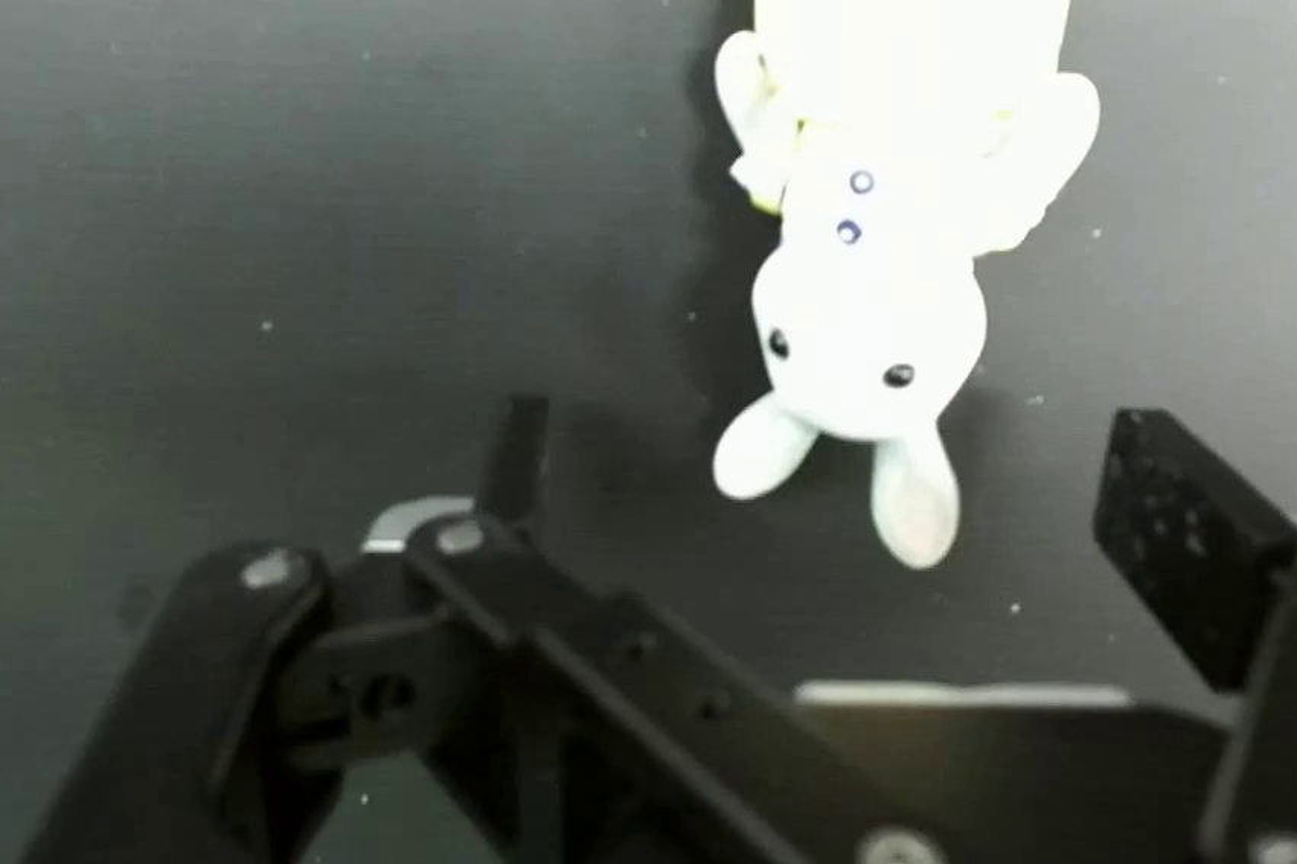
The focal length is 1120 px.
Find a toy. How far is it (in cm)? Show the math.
Pixel: (898, 75)
Edge pixels: (728, 124), (1030, 229)
Span in pixels = sqrt((1030 - 728)^2 + (229 - 124)^2) = 320 px
Real span: about 4.4 cm
Distance from the camera = focal length * real span / span in pixels = 1120 * 4.4 / 320 = 15.4 cm
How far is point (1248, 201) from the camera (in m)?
0.182
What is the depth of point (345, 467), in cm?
18.0
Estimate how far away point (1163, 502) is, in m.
0.145
